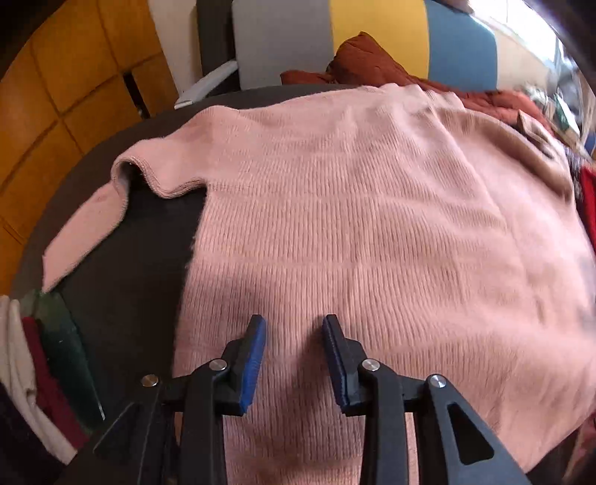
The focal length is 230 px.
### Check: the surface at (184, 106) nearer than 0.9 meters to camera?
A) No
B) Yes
B)

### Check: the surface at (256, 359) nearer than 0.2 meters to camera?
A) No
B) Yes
B)

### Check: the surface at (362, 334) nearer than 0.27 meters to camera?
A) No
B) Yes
B)

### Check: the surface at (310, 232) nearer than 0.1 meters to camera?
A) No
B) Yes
A)

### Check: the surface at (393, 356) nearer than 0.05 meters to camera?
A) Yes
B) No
B)

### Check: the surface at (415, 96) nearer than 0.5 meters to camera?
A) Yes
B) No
A)

